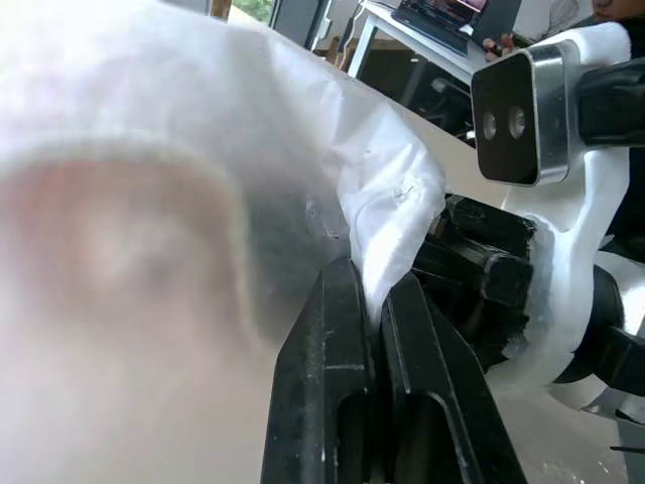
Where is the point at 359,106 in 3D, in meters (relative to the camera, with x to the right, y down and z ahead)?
(0.009, -0.035, 0.100)

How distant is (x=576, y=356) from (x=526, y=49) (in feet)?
0.300

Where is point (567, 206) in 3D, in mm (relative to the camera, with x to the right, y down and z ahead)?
(65, -11, 105)

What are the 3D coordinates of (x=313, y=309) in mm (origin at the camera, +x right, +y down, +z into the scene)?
(-2, 11, 69)

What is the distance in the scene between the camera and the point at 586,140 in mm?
99

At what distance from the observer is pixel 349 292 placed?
0.072 metres

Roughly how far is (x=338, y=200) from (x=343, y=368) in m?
0.053

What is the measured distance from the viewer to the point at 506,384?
4.72 inches

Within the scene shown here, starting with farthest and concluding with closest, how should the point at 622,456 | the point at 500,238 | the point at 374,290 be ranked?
the point at 622,456, the point at 500,238, the point at 374,290

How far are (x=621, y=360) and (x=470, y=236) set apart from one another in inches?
2.22

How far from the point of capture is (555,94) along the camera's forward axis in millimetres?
98

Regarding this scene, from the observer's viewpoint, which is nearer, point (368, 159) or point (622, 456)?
point (368, 159)

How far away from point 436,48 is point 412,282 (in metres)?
1.309

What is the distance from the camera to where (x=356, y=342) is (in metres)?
0.063

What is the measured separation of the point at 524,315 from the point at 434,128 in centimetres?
43.8

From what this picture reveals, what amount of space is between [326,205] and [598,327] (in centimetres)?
9.0

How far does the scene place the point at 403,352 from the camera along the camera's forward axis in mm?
62

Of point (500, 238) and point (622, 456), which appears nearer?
point (500, 238)

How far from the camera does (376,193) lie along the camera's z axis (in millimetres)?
91

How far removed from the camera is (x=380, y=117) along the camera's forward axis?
101 mm

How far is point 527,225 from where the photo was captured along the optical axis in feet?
0.349

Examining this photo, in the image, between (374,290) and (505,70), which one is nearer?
(374,290)

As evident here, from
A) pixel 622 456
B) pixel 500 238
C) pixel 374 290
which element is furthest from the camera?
pixel 622 456
